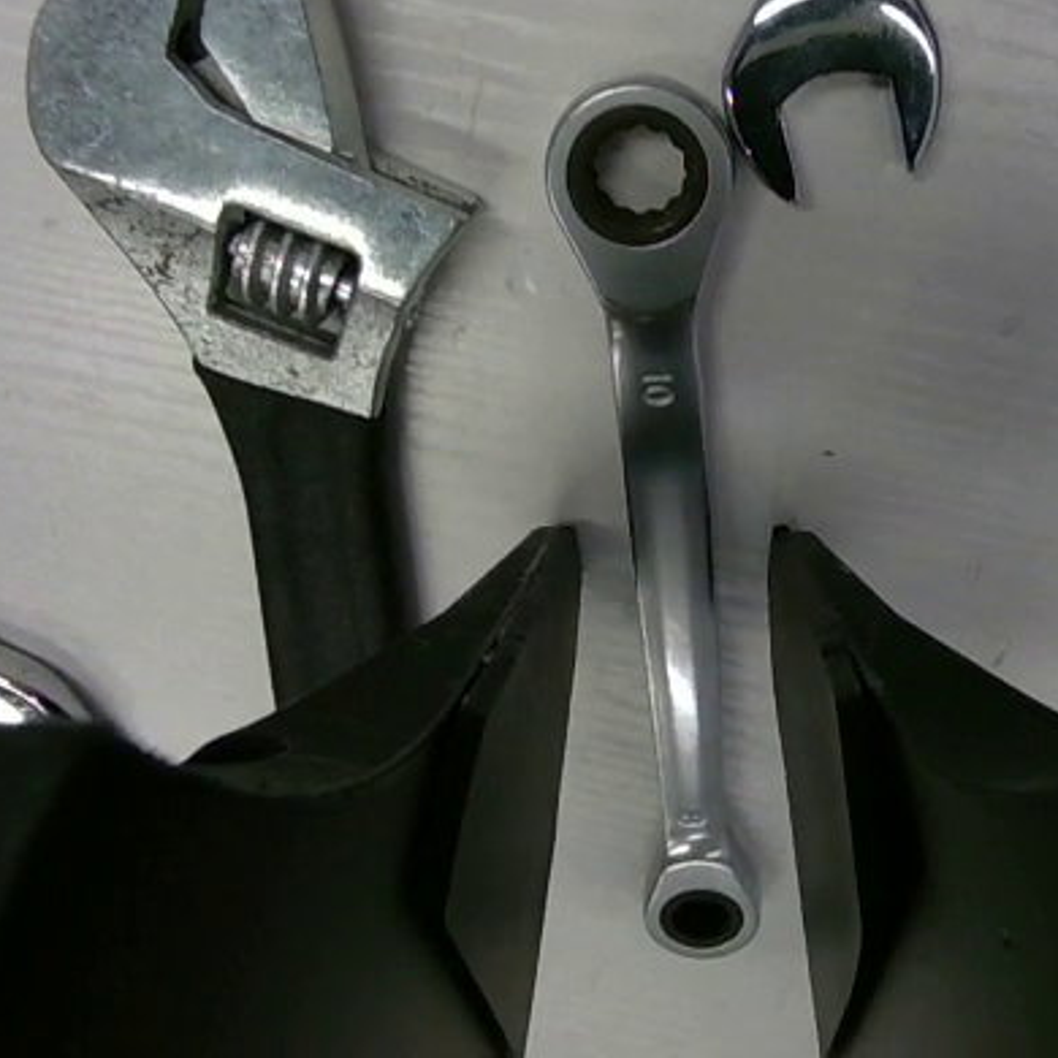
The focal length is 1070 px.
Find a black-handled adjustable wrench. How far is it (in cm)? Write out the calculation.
Pixel: (245, 218)
Edge pixels: (168, 310), (450, 189)
Span in the image = √((450 - 168)² + (310 - 189)²) = 307 px
Physical span ≈ 3.8 cm
Distance from the camera = focal length · physical span / span in the image = 1070 · 3.8 / 307 = 13.2 cm
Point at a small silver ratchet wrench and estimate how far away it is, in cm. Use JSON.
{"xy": [657, 435], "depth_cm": 13.6}
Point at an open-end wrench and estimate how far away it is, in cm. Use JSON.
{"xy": [842, 1], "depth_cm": 11.8}
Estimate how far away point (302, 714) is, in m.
0.083
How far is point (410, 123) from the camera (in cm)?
12.5
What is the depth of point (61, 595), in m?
0.154
